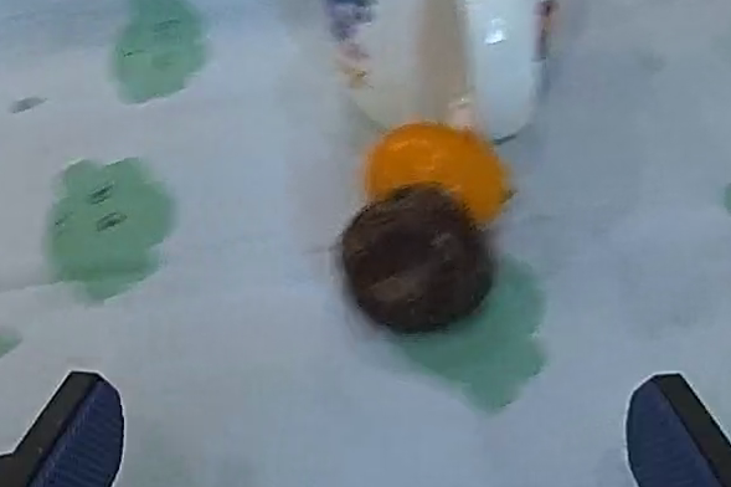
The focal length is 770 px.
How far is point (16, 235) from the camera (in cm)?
24.3
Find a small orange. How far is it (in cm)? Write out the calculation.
Pixel: (421, 154)
Edges: (369, 154), (510, 184)
Apparent size = √((510 − 369)² + (184 − 154)²) = 144 px
Actual size ≈ 4.2 cm
Distance = focal length × actual size / apparent size = 770 × 4.2 / 144 = 22.5 cm
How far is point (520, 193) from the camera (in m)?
0.245
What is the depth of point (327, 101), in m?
0.292
